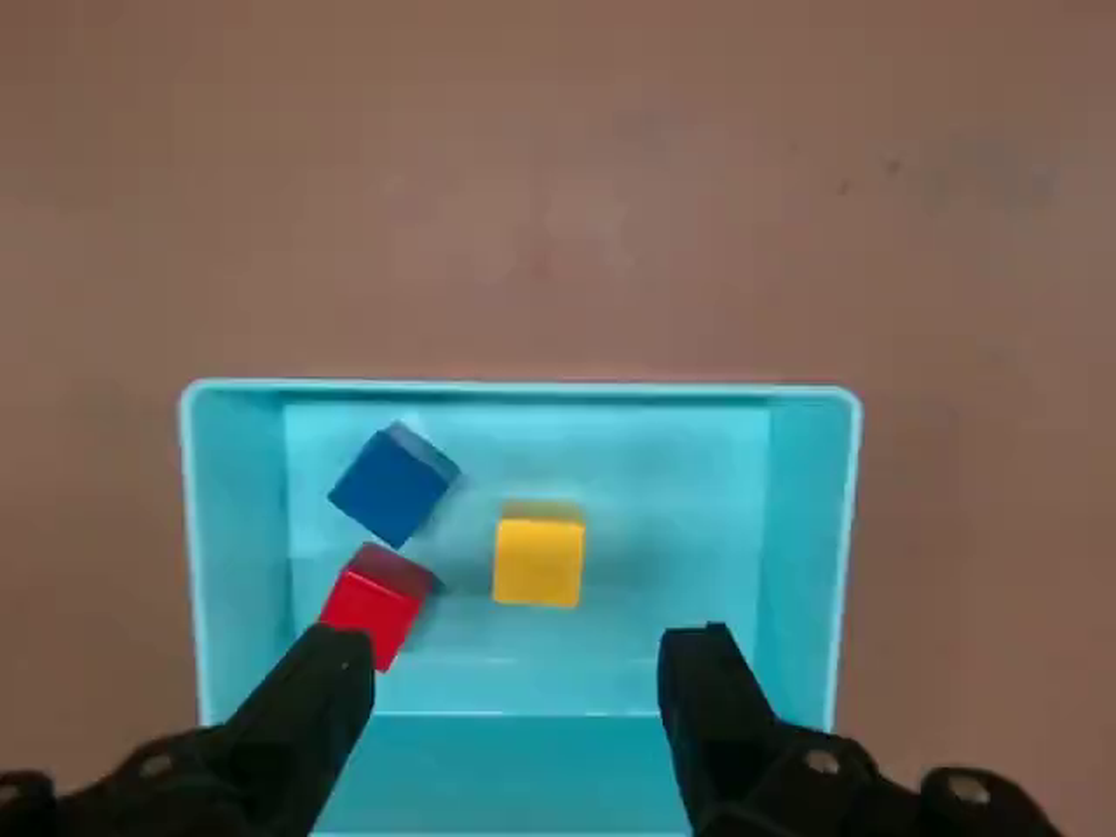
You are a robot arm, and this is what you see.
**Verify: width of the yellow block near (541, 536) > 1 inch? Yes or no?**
Yes

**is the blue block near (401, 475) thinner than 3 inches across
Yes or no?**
Yes

